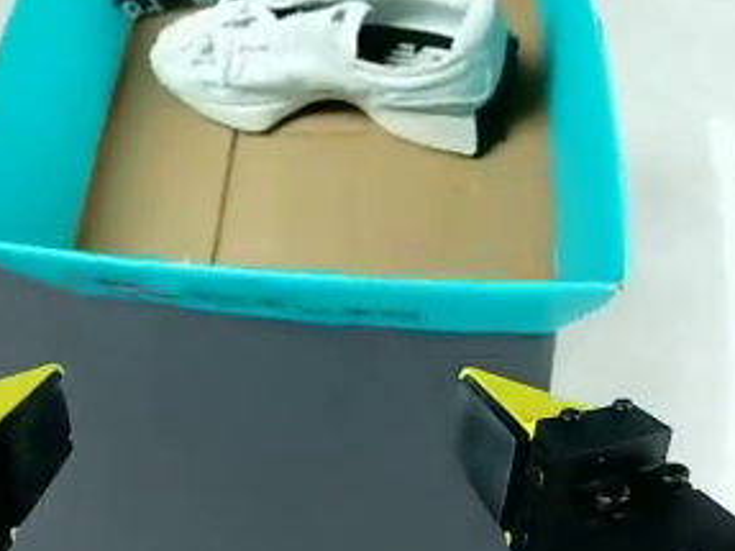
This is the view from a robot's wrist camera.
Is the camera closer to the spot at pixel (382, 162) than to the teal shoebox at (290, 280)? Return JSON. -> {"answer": false}
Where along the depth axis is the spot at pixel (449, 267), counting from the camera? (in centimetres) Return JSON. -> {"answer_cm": 37.2}
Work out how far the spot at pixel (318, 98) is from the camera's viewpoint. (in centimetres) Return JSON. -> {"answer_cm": 38.7}
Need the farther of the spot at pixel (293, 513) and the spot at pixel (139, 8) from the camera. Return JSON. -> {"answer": "spot at pixel (139, 8)"}
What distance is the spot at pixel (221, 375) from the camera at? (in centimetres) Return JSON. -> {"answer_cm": 39.1}
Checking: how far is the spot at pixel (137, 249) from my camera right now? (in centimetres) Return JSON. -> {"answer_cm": 41.3}
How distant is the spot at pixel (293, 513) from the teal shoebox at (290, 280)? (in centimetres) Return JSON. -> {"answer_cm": 21.5}
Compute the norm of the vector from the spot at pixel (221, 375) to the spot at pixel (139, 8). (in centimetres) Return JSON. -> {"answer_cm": 35.9}
